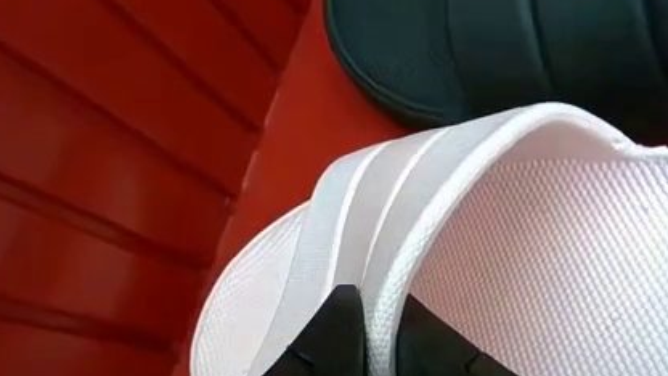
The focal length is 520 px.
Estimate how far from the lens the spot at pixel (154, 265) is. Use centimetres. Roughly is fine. Depth: 20 cm.
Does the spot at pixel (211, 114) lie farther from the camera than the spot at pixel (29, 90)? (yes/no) Yes
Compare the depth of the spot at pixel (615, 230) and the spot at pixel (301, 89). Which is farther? The spot at pixel (301, 89) is deeper.
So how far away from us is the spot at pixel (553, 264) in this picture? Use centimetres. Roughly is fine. Somewhere near 13 cm.
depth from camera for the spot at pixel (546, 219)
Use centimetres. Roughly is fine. Somewhere near 13 cm.
